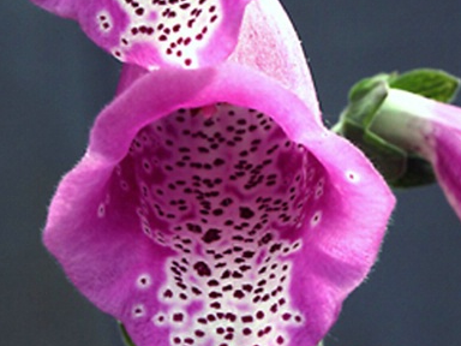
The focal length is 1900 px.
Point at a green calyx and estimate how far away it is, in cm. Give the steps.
Pixel: (367, 109)
Edge pixels: (379, 172), (408, 71)
Size in pixels = √((408 − 379)² + (172 − 71)²) = 105 px
Actual size ≈ 1.1 cm
Distance from the camera = focal length × actual size ÷ size in pixels = 1900 × 1.1 ÷ 105 = 19.9 cm
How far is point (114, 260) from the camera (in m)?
0.15
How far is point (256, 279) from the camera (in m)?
0.16
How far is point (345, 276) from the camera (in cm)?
15.1
